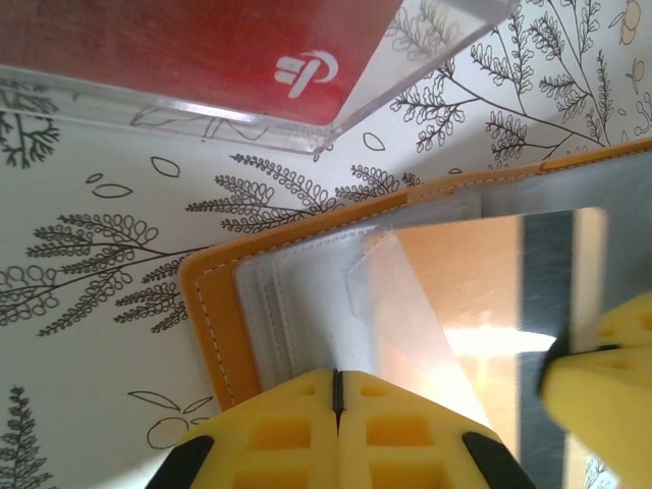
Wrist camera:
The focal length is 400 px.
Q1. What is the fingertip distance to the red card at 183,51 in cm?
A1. 7.6 centimetres

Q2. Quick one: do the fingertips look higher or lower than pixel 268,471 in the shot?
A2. Higher

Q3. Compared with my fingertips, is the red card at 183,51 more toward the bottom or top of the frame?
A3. Top

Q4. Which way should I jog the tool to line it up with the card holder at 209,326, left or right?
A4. Left

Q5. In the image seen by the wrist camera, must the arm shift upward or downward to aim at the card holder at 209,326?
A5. Up

